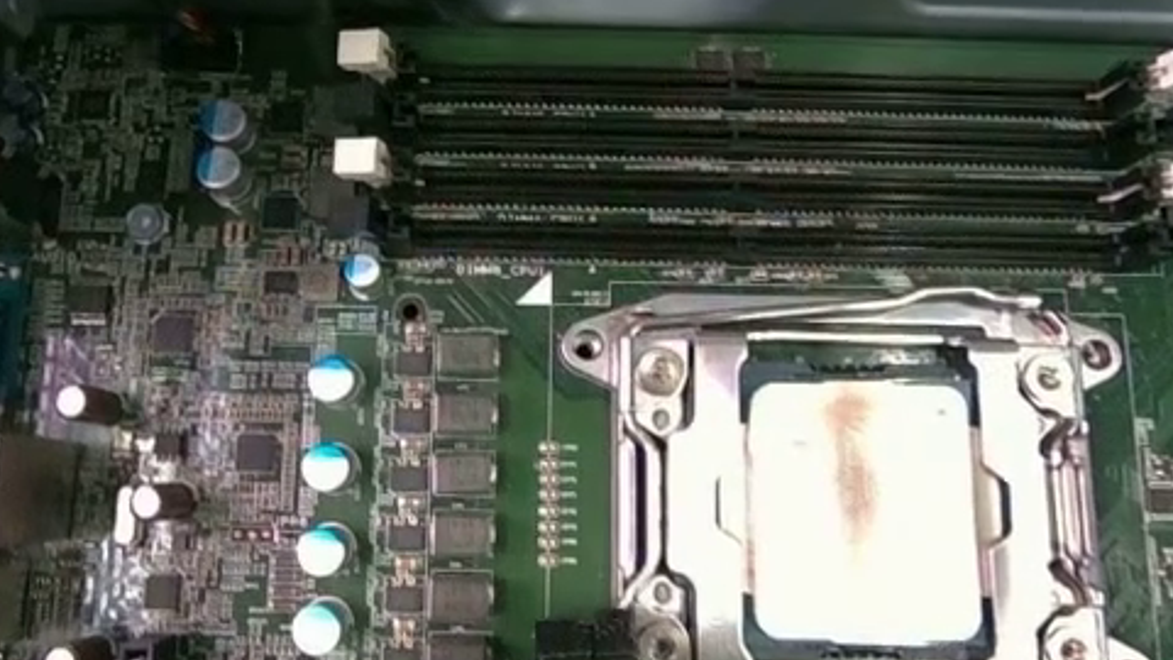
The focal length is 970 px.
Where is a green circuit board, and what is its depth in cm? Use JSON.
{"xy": [211, 321], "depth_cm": 17.6}
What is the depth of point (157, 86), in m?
0.18
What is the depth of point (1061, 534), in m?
0.17
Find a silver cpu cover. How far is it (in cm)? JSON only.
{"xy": [858, 546], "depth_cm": 16.2}
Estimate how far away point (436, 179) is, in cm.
17.8
